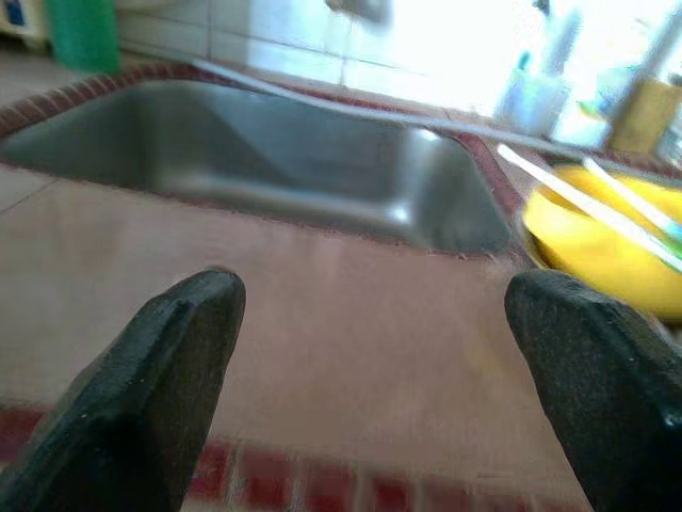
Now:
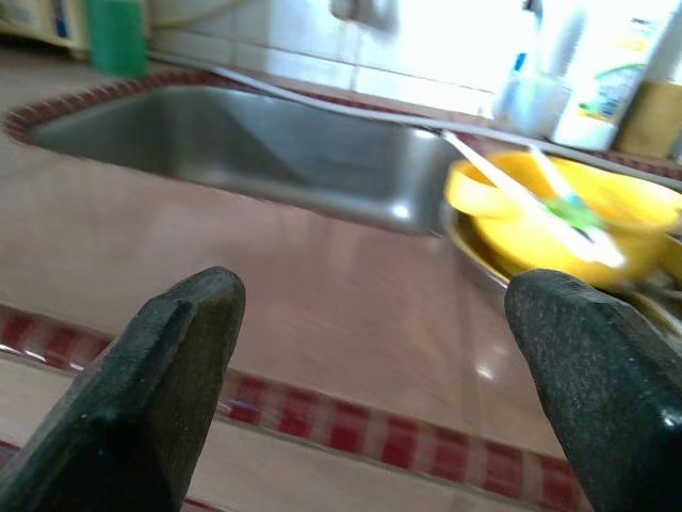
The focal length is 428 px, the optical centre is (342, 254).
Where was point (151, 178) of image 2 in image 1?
[175, 207]
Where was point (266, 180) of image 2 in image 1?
[254, 183]
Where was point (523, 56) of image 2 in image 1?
[527, 54]
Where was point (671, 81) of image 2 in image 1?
[660, 80]
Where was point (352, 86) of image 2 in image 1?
[341, 81]
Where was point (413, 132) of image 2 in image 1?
[414, 132]
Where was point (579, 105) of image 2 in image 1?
[578, 104]
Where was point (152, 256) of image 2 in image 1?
hidden
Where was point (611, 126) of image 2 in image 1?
[605, 124]
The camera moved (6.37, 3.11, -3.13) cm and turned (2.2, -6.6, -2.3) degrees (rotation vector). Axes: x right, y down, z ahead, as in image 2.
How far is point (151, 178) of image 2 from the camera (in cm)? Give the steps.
In image 1: (175, 207)
Lens distortion: small
Without the rotation = (175, 207) rotated by (-2.2, 6.6, 2.3) degrees = (232, 220)
Shift in x = 232 - 151 = 81 px
Pixels from centre = 232 - 342 = -110 px
Depth = (focal length * move right - pixels from centre * move ahead) / shift = (428 * 6.37 - (-110) * (-3.13)) / 81 = (2726.36 - 344.3) / 81 = 2382.06 / 81 = 29.4 cm
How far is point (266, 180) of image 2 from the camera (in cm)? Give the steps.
In image 1: (254, 183)
Lens distortion: small
Without the rotation = (254, 183) rotated by (-2.2, 6.6, 2.3) degrees = (307, 198)
Shift in x = 307 - 266 = 41 px
Pixels from centre = 307 - 342 = -35 px
Depth = (focal length * move right - pixels from centre * move ahead) / shift = (428 * 6.37 - (-35) * (-3.13)) / 41 = (2726.36 - 109.55) / 41 = 2616.81 / 41 = 63.8 cm
